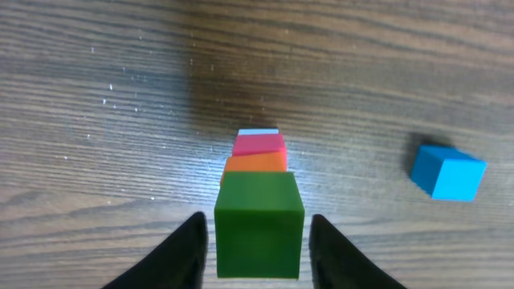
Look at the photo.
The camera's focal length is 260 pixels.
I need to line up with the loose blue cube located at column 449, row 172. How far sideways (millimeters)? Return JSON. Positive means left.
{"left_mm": -111}
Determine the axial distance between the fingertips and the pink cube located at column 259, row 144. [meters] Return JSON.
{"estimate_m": 0.043}
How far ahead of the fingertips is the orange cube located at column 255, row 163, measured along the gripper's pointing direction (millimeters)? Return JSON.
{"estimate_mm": 23}
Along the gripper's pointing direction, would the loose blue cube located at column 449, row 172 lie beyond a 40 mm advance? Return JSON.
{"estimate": true}
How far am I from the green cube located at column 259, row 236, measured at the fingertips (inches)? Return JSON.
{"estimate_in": 0.6}
